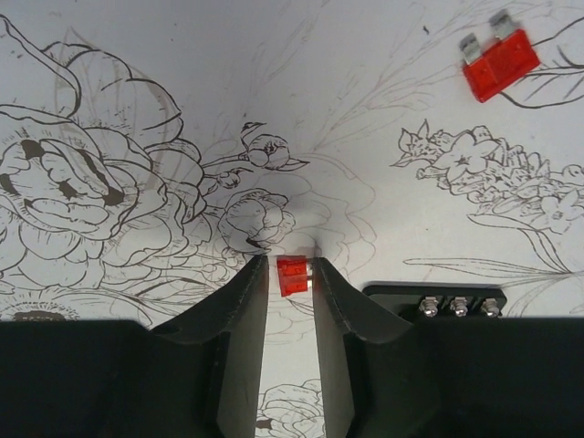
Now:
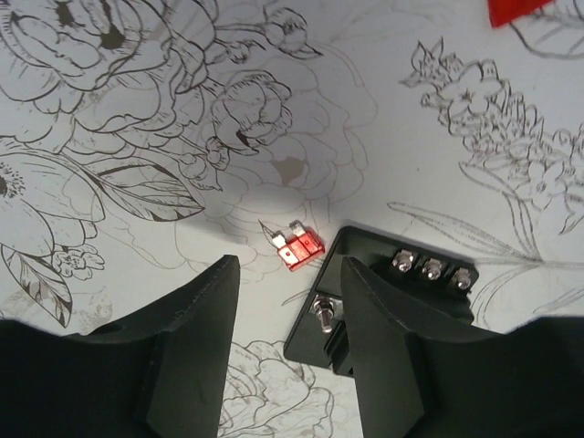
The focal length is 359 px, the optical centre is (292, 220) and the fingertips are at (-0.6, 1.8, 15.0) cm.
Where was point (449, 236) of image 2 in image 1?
[471, 273]
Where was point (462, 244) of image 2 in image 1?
[485, 276]
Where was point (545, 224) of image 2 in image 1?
[568, 244]
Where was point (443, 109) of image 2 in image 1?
[440, 177]
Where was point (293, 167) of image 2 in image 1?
[306, 254]
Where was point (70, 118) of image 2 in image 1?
[99, 261]
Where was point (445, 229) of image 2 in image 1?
[466, 268]
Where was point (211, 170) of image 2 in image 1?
[232, 271]
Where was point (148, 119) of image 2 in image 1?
[164, 247]
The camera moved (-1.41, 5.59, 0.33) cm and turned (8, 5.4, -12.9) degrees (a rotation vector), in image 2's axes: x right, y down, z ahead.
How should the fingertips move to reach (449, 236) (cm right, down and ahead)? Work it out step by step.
Match in image 1: (471, 273)
Lens distortion: small
With the camera's turn undone = (471, 273) rotated by (-8, -5.4, 12.9) degrees = (415, 357)
Shift in y = 357 − 236 = 121 px
Pixels from centre = 357 − 220 = 137 px
Depth = (focal length × move down − pixels from centre × move ahead) ÷ shift = (359 × 5.59 − 137 × 0.33) ÷ 121 = (2006.81 − 45.21) ÷ 121 = 1961.6 ÷ 121 = 16.2 cm
Right of the camera = (x − centre x) × depth ÷ focal length = (449 − 292) × 16.2 ÷ 359 = 7.1 cm
Down from the camera = (y − centre y) × depth ÷ focal length = (236 − 220) × 16.2 ÷ 359 = 0.7 cm
Offset = (right, down, depth) − fingertips = (7.1, 0.7, 16.2) − (-0.6, 1.8, 15.0) = (7.7, -1.1, 1.2) cm
If I closed now, would that point be between the fingertips? no
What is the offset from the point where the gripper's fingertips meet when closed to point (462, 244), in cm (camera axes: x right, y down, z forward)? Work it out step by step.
Match in image 1: (485, 276)
Lens distortion: small
With the camera's turn undone = (485, 276) rotated by (-8, -5.4, 12.9) degrees = (428, 363)
Shift in y = 363 − 244 = 119 px
Pixels from centre = 363 − 220 = 143 px
Depth = (focal length × move down − pixels from centre × move ahead) ÷ shift = (359 × 5.59 − 143 × 0.33) ÷ 119 = (2006.81 − 47.19) ÷ 119 = 1959.62 ÷ 119 = 16.5 cm
Right of the camera = (x − centre x) × depth ÷ focal length = (462 − 292) × 16.5 ÷ 359 = 7.8 cm
Down from the camera = (y − centre y) × depth ÷ focal length = (244 − 220) × 16.5 ÷ 359 = 1.1 cm
Offset = (right, down, depth) − fingertips = (7.8, 1.1, 16.5) − (-0.6, 1.8, 15.0) = (8.4, -0.7, 1.5) cm
If I closed now, would that point be between the fingertips? no
